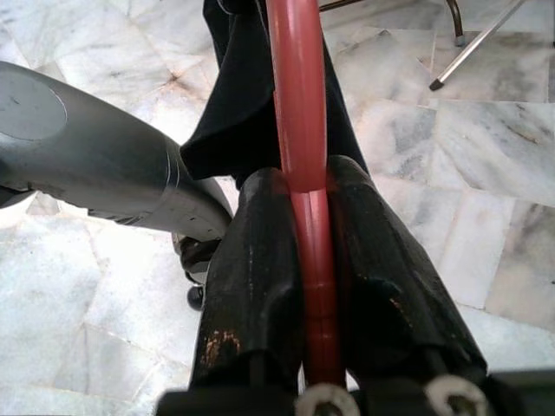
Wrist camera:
Of point (67,316) and point (150,87), the one nearer the lens is point (67,316).
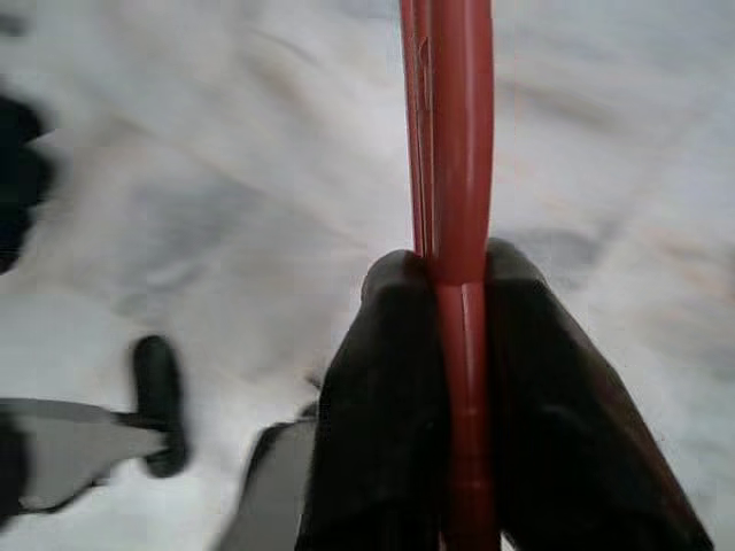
Of point (477,177) and point (518,210), the one nearer the lens is point (477,177).
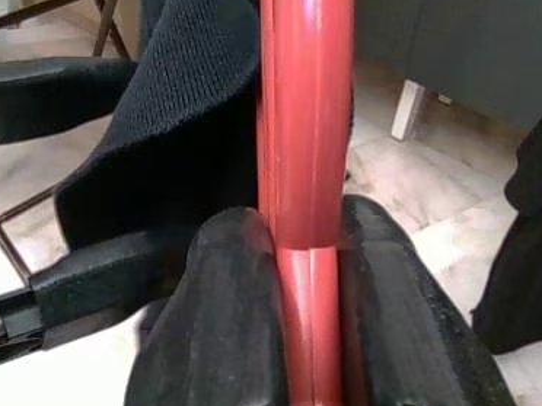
Of point (321,367) and point (120,243), the one nearer the lens is point (321,367).
